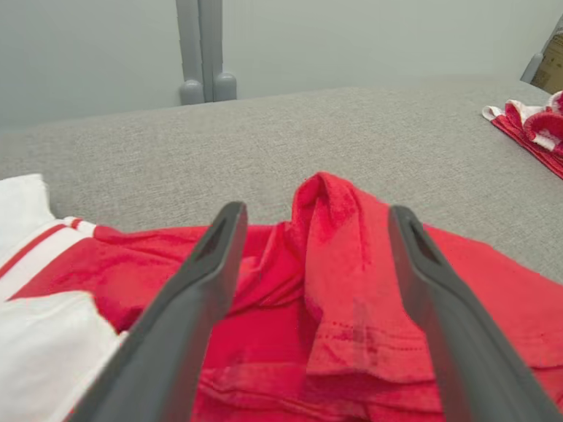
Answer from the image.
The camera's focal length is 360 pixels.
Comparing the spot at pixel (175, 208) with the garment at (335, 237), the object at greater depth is the spot at pixel (175, 208).
